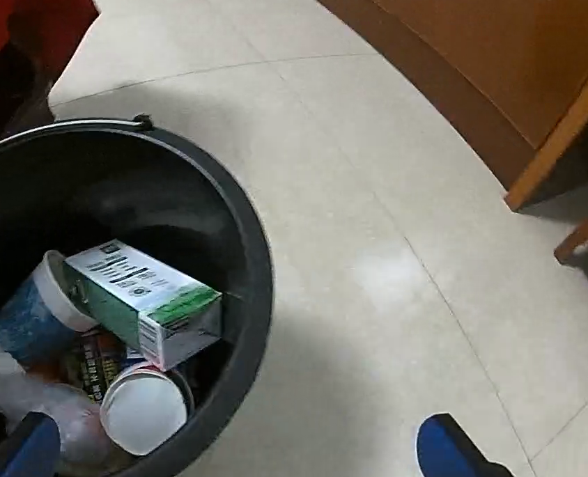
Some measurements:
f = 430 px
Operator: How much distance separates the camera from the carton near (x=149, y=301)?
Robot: 275mm
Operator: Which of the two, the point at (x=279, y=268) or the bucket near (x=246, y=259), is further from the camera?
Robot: The point at (x=279, y=268)
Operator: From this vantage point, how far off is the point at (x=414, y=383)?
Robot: 471mm
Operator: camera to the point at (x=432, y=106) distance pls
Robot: 813mm
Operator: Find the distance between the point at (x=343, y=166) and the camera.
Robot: 649mm
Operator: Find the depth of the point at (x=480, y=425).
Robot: 457mm
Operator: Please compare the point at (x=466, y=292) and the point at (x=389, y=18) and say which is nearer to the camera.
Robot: The point at (x=466, y=292)
